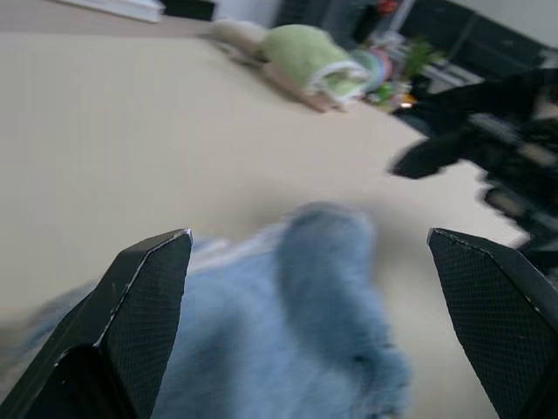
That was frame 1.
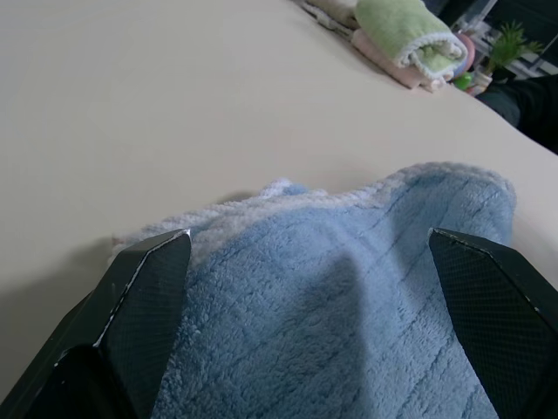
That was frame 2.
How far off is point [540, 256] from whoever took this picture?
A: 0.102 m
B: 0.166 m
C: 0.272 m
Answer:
C
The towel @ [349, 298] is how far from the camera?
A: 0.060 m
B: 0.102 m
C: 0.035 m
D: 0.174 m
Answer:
B
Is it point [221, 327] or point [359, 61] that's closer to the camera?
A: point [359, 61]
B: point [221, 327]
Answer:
B
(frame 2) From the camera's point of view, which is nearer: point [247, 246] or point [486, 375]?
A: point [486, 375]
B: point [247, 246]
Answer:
A
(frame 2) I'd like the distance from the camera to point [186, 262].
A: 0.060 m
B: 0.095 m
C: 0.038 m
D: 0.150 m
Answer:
B
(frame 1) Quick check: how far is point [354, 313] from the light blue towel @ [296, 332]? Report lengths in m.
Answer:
0.027 m
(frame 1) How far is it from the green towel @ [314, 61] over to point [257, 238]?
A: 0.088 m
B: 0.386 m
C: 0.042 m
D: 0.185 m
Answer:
B
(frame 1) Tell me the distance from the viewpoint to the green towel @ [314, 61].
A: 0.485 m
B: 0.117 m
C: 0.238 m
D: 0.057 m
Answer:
A
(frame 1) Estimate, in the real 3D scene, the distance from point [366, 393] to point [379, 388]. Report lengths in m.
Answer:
0.006 m
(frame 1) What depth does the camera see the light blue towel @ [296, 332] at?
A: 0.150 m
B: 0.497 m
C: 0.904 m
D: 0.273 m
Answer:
A
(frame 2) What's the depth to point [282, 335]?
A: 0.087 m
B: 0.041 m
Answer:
A
